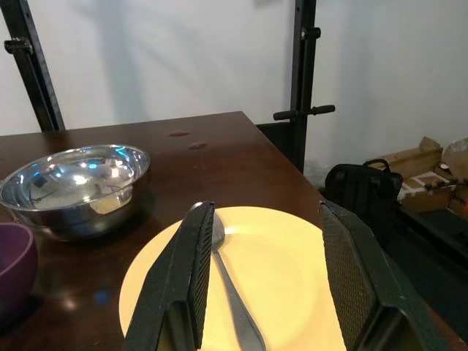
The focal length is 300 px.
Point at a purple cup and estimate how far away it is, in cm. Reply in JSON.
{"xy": [13, 278], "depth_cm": 22.4}
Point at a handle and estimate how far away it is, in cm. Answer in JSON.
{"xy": [249, 338], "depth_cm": 21.5}
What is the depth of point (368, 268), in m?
0.07
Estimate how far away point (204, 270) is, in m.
0.08
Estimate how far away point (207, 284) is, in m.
0.09
